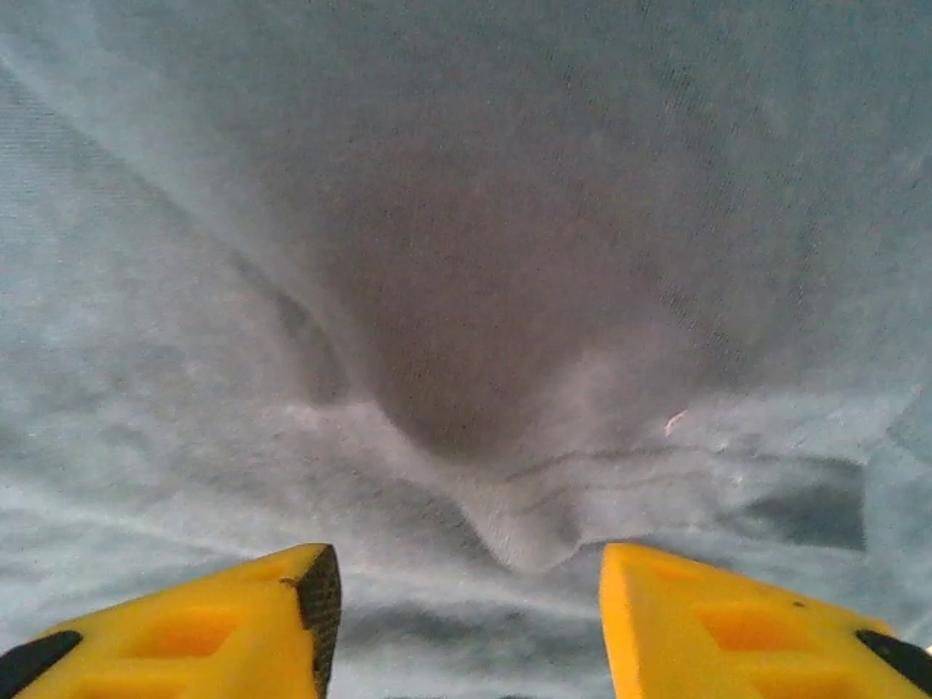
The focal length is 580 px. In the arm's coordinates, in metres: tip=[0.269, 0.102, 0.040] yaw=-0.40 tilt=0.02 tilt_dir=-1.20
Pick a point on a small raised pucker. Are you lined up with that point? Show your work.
Small raised pucker: pixel (517, 539)
Spot straight below the gripper: (465, 456)
Offset right in the picture: about 0.013 m
Offset up in the picture: about -0.025 m
Picture right, in the arm's axes = (cos(yaw), sin(yaw)) = (cos(-0.40), sin(-0.40)) = (0.921, -0.389)
Picture up, in the arm's axes = (-sin(yaw), cos(yaw)) = (0.389, 0.921)
Move = offset right * picture right + offset up * picture up = 0.013 * (0.921, -0.389) + (-0.025) * (0.389, 0.921) = (0.002, -0.028) m
Target = tip + move = (0.269, 0.102) + (0.002, -0.028) = (0.271, 0.074) m
Distance to move = sqrt(0.002^2 + (-0.028)^2) = 0.028 m
Lined up (within 0.02 m)? 0.028 >= 0.02, so no
